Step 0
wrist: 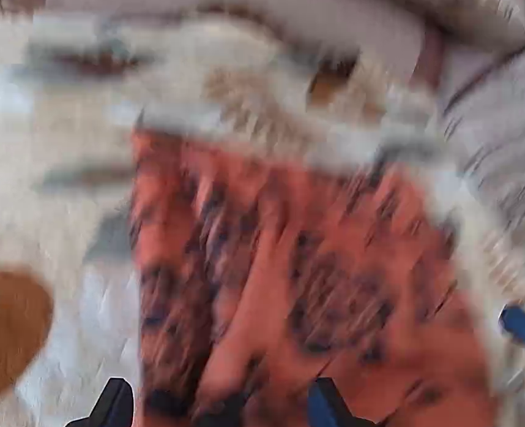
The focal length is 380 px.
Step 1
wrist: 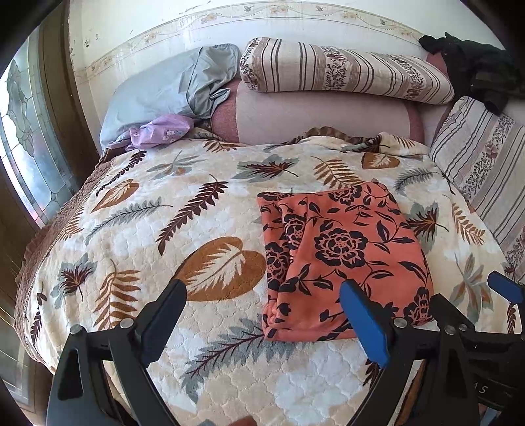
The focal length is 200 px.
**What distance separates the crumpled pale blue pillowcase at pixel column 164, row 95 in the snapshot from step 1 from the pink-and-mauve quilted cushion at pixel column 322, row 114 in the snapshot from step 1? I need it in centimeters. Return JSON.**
{"estimate_cm": 55.6}

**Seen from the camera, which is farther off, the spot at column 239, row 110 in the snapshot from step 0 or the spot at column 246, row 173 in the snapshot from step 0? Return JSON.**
{"estimate": "spot at column 239, row 110 in the snapshot from step 0"}

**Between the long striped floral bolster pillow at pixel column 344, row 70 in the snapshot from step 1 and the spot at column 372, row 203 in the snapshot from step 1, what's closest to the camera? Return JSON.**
{"estimate": "spot at column 372, row 203 in the snapshot from step 1"}

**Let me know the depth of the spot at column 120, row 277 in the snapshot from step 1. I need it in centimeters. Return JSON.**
{"estimate_cm": 26.6}

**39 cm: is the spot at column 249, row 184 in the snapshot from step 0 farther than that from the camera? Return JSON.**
{"estimate": false}

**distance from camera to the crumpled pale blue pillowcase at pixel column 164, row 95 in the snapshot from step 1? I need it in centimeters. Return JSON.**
{"estimate_cm": 55.1}

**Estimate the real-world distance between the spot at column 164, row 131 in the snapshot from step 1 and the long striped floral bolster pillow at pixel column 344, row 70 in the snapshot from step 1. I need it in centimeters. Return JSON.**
{"estimate_cm": 56.4}

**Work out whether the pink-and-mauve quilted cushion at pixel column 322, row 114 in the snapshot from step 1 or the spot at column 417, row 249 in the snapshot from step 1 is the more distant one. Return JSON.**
{"estimate": "pink-and-mauve quilted cushion at pixel column 322, row 114 in the snapshot from step 1"}

